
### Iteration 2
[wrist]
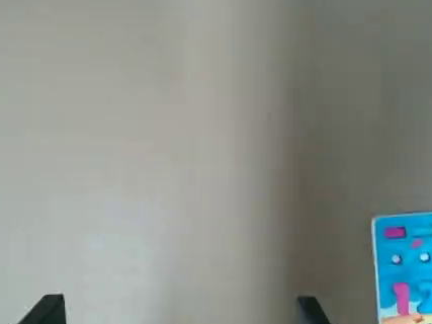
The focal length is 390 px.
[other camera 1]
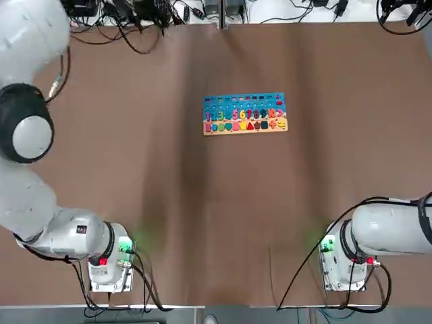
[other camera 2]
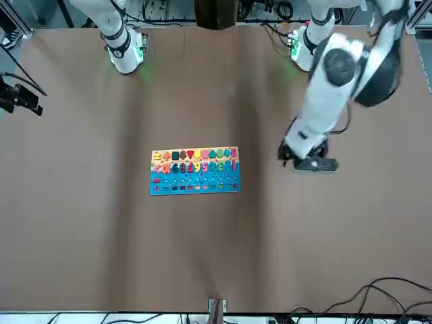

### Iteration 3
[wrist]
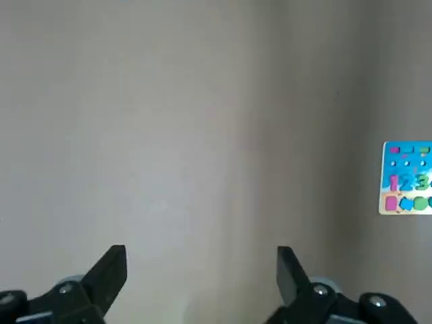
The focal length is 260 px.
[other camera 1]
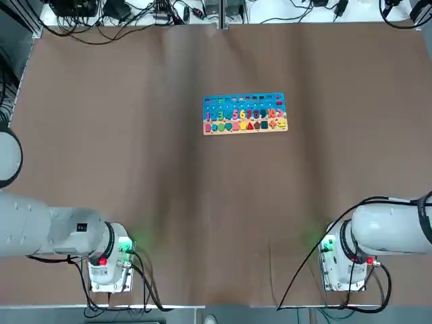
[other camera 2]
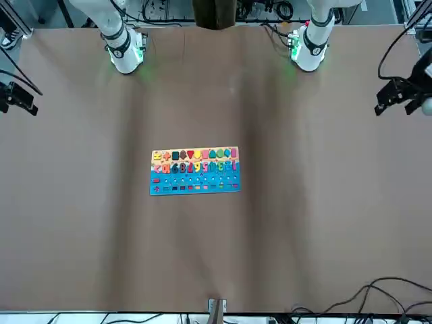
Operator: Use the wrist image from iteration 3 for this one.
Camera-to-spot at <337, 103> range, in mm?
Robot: 605
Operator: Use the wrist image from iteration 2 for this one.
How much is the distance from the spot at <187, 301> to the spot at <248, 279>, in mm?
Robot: 81
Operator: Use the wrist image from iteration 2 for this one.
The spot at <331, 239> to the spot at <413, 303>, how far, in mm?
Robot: 122
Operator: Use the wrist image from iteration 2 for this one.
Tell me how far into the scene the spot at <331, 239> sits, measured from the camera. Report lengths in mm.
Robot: 479
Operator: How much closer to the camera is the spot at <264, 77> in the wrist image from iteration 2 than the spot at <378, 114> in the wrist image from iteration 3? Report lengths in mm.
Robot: 123
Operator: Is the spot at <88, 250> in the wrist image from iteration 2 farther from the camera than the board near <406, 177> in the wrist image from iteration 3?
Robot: nope
